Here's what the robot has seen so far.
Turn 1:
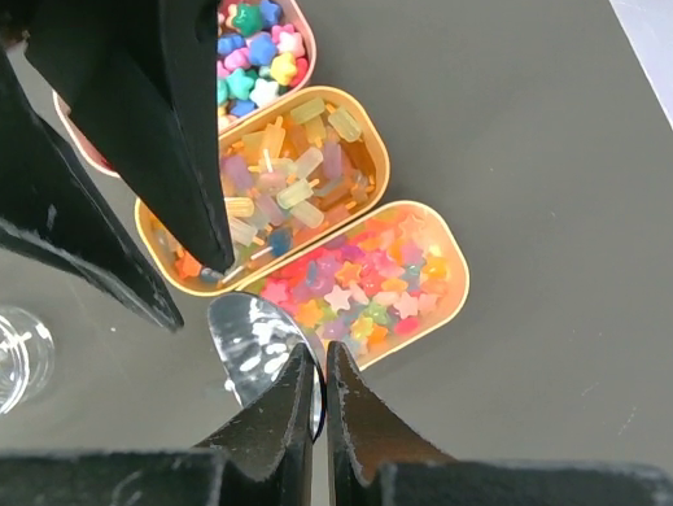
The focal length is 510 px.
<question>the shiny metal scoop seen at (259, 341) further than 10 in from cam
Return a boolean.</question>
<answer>False</answer>
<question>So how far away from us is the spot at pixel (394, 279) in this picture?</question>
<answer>16.4 in</answer>
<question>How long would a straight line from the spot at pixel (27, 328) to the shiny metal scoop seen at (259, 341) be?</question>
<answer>13.3 in</answer>
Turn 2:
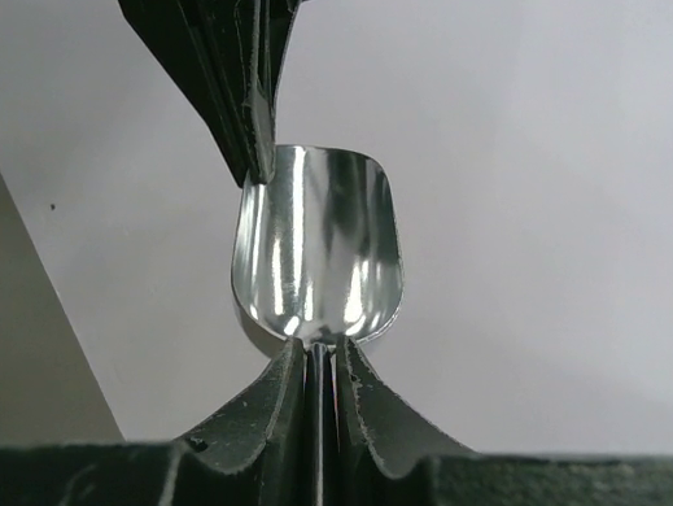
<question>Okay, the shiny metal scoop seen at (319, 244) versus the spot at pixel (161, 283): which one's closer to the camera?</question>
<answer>The shiny metal scoop seen at (319, 244)</answer>
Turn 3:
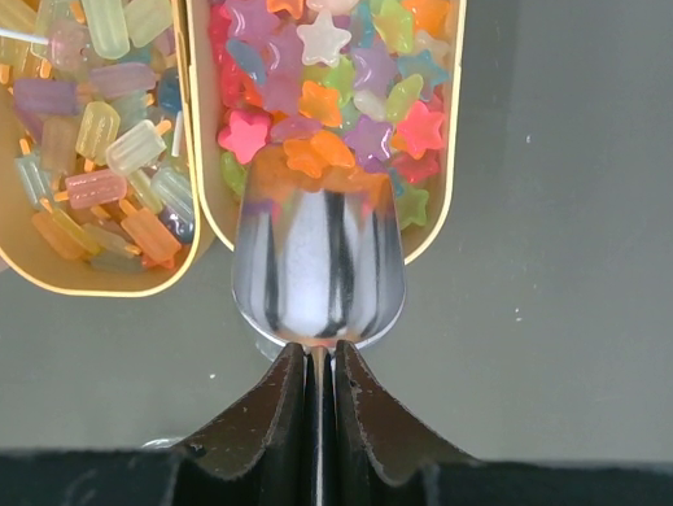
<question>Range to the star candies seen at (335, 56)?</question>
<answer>8.4 in</answer>
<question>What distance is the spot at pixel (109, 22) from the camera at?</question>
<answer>8.4 in</answer>
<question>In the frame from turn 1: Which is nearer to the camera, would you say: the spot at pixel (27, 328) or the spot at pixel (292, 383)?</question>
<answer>The spot at pixel (292, 383)</answer>
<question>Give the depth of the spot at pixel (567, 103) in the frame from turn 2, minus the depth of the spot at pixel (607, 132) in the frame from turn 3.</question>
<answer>13.0 in</answer>
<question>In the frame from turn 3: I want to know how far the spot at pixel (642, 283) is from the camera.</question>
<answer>9.7 in</answer>
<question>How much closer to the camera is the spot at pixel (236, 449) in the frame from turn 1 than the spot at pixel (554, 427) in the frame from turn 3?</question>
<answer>7.9 in</answer>
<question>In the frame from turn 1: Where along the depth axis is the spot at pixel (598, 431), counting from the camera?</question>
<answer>17.7 in</answer>
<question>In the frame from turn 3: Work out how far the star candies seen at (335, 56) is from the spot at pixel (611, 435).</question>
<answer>9.6 in</answer>
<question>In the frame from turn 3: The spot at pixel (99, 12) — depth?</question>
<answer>8.4 in</answer>
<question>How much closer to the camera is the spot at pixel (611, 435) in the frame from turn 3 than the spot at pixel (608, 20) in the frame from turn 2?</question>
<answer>11.5 in</answer>
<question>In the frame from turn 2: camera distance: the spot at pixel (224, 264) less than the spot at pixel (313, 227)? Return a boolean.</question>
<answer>False</answer>
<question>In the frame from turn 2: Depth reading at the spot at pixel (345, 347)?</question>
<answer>5.3 in</answer>
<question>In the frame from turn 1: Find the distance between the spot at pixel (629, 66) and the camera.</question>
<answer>18.0 in</answer>
